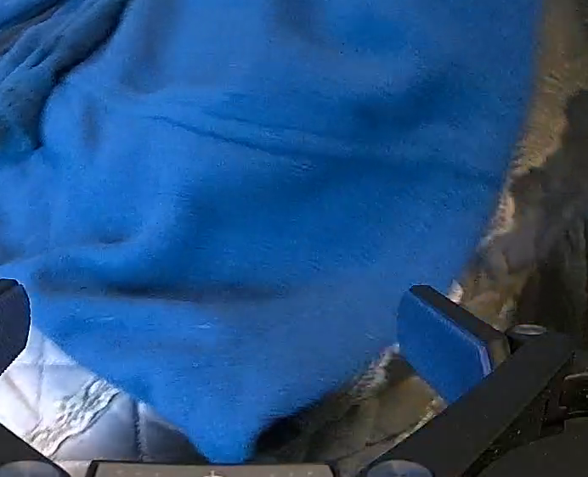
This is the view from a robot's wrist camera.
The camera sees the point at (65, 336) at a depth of 0.240 m.
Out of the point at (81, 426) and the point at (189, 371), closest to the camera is the point at (189, 371).
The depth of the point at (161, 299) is 0.232 m.
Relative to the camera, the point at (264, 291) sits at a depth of 0.231 m.
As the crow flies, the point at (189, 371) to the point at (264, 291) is 0.041 m.
